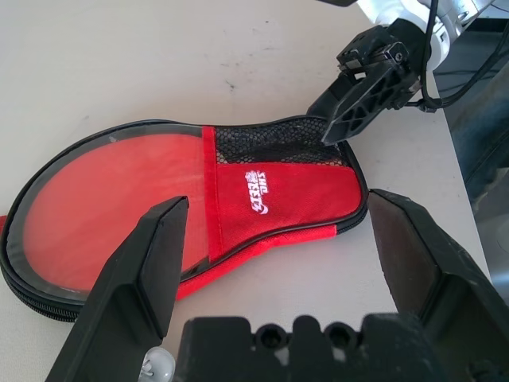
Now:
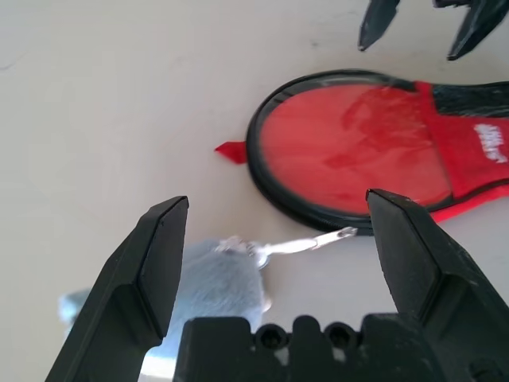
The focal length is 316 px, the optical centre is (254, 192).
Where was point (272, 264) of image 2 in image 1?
hidden
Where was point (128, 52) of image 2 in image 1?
[31, 116]
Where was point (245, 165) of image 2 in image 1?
hidden
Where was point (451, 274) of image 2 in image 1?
on the gripper
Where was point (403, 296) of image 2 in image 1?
on the gripper
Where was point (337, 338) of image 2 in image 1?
on the gripper
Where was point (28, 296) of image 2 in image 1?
out of view
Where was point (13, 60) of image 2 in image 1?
out of view
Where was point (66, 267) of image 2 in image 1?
out of view
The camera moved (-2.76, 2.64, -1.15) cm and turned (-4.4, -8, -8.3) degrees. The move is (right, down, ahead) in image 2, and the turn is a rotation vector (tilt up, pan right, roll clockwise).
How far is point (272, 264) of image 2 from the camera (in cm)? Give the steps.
Same point in image 1: hidden, so can't triangulate
Depth: about 21.4 cm
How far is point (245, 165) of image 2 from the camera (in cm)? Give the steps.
Same point in image 1: hidden, so can't triangulate
Depth: about 27.5 cm
